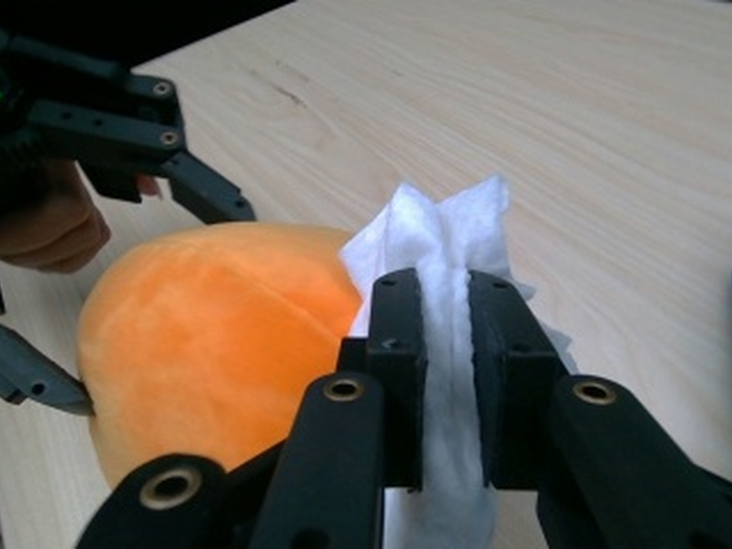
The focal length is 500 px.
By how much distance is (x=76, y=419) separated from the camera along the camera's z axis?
23.9 cm

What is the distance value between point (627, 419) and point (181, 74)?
0.510 m

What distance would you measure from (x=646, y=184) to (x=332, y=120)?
22.2 cm

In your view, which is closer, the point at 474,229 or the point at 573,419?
the point at 573,419

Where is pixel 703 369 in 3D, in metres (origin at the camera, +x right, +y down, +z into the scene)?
(0.142, 0.040, 0.201)

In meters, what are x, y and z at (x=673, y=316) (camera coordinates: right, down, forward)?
(0.141, 0.019, 0.220)

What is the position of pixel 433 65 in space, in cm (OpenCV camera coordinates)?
(5.7, -17.5, 41.2)

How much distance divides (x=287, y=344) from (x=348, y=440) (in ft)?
0.174

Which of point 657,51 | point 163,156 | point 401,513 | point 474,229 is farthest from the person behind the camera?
point 657,51

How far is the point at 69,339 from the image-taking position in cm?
27.5

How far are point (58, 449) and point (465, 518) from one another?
22.0 cm

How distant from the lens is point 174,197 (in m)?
0.182

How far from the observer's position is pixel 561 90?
35.7 centimetres

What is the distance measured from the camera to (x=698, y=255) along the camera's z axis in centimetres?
24.0

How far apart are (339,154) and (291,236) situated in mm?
221

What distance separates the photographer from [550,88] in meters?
0.361

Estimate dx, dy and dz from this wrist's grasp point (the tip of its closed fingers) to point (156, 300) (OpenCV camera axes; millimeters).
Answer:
(-67, 0, 16)

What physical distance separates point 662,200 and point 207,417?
0.866 feet

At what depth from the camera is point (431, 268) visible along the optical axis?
0.101 meters

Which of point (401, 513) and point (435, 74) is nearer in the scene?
point (401, 513)

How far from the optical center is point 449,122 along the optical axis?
35.2cm

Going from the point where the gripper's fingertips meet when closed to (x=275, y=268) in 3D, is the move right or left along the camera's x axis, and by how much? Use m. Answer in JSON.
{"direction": "left", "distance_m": 0.036}

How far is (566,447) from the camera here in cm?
5.9

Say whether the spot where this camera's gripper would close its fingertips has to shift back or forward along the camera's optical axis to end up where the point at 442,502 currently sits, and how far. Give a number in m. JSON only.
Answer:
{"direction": "back", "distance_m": 0.031}

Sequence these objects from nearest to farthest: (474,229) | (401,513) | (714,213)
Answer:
1. (401,513)
2. (474,229)
3. (714,213)

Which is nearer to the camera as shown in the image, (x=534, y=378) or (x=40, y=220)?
(x=534, y=378)

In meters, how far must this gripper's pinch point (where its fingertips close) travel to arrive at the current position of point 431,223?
0.018
